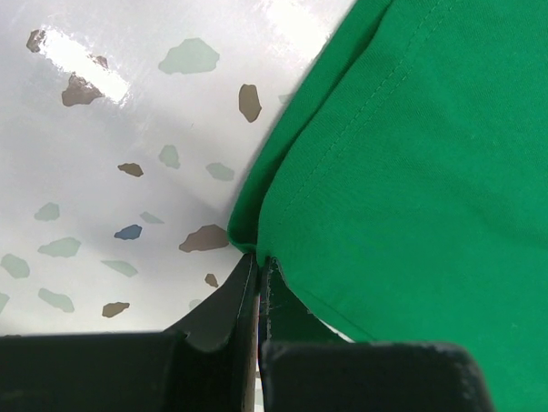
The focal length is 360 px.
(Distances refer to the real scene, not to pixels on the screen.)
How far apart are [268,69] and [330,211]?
0.064 meters

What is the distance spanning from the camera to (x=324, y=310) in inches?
7.07

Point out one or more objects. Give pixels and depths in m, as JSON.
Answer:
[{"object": "green cloth", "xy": [420, 146], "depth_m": 0.149}]

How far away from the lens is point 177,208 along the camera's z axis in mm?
146

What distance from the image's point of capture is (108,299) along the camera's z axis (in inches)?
6.24

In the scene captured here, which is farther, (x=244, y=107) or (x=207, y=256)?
(x=207, y=256)

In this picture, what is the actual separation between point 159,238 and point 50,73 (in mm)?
71

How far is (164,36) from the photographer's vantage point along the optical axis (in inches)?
4.64

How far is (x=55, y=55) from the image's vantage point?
0.114 m

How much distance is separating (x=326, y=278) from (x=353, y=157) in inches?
2.37

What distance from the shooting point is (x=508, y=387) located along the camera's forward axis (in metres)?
0.241

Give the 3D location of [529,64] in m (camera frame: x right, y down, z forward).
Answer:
(0.106, -0.059, 0.144)

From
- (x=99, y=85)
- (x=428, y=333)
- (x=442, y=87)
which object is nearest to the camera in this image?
(x=99, y=85)

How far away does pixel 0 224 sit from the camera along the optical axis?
135 mm

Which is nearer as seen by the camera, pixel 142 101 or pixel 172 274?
pixel 142 101

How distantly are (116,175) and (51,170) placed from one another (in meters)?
0.022

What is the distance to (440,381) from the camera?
0.100 ft

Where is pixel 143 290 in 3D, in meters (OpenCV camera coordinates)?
(-0.059, 0.038, 0.160)
